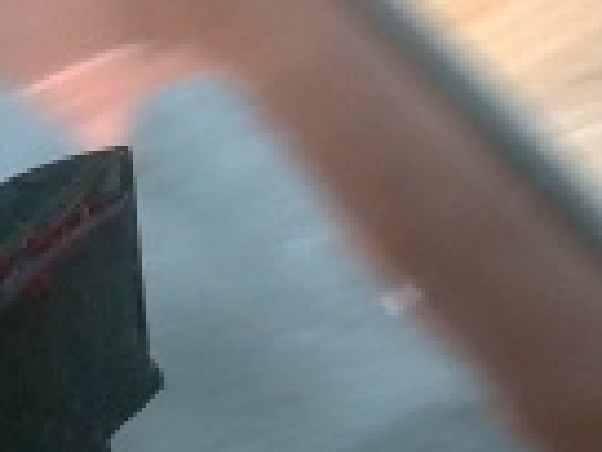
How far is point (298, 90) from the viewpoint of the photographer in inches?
9.85

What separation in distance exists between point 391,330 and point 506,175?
3.8cm

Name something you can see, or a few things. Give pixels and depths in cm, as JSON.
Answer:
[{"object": "cloth", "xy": [343, 423], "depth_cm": 17.4}]

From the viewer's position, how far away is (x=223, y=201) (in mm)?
210

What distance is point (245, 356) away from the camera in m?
0.186

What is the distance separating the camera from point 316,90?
0.240 m

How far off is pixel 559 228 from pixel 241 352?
6.4 cm

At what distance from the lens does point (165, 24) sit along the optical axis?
0.953 feet

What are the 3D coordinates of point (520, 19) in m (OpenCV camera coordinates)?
(0.071, -0.067, 0.303)

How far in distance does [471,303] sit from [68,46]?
5.78 inches

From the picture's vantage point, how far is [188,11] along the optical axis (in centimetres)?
28.1

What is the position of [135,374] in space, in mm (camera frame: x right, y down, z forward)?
(-16, 14, 98)

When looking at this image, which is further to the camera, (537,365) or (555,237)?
(537,365)

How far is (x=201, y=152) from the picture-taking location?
21.8cm

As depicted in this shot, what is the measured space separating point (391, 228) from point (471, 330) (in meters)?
0.032

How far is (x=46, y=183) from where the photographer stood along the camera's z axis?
0.307 feet
